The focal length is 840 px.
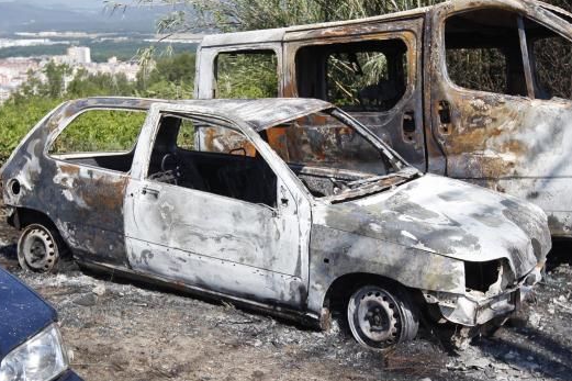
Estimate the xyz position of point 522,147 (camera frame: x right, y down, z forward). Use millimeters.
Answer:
(1725, -313, 6123)

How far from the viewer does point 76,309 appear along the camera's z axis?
5.51 metres

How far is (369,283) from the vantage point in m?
4.85

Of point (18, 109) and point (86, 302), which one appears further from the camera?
point (18, 109)

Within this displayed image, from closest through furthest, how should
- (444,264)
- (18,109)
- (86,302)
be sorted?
(444,264)
(86,302)
(18,109)

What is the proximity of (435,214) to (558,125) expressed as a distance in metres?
1.67

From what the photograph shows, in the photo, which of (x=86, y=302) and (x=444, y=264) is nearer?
(x=444, y=264)

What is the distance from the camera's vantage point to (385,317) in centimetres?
479

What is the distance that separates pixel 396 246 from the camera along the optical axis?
182 inches

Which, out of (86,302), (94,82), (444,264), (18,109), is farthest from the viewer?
(94,82)

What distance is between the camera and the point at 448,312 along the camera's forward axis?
4.56m

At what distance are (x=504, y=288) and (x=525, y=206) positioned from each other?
0.86 meters

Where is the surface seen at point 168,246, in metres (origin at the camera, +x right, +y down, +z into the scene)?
(-0.77, 0.37, 5.46)

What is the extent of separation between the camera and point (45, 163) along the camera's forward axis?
6.12 meters

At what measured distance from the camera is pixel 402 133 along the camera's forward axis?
6.61 metres

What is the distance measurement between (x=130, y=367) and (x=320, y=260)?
48.3 inches

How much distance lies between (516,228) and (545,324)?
85cm

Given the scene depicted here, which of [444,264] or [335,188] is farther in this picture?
[335,188]

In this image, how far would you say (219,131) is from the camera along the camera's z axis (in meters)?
6.29

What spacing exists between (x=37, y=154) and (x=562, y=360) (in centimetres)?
388

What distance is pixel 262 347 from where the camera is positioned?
4916 millimetres

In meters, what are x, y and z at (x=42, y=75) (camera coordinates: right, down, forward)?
(-6.02, -2.85, 20.55)

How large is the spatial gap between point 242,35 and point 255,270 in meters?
2.91
